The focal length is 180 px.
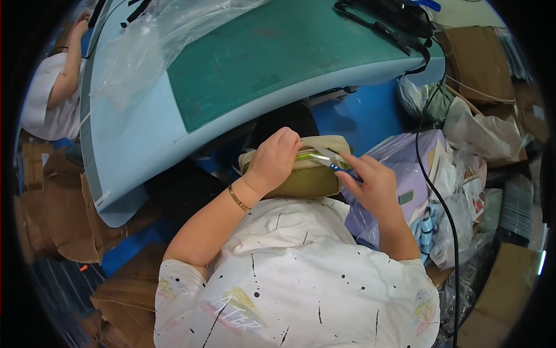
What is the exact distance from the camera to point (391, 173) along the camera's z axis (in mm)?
265

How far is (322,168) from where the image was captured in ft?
1.066

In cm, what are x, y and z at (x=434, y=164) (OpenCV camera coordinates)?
(75.7, -8.9, 65.0)

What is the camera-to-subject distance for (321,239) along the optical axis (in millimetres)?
280

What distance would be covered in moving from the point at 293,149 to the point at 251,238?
0.178m

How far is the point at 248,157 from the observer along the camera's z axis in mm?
338

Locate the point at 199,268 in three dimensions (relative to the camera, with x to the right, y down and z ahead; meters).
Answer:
(-0.150, 0.154, 0.261)

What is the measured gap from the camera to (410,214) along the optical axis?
62.8cm

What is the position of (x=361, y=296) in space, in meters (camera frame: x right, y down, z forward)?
(0.102, 0.151, 0.182)

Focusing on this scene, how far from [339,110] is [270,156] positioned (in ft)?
3.125

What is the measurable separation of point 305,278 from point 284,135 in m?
0.212

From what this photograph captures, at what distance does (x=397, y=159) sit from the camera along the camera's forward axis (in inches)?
30.13

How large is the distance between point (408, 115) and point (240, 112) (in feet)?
4.046

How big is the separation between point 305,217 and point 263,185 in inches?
4.67

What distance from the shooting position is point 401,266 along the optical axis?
0.238 metres

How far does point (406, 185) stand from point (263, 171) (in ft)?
2.037

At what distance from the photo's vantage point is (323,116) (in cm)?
104.3

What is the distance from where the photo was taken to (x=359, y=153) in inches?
42.47
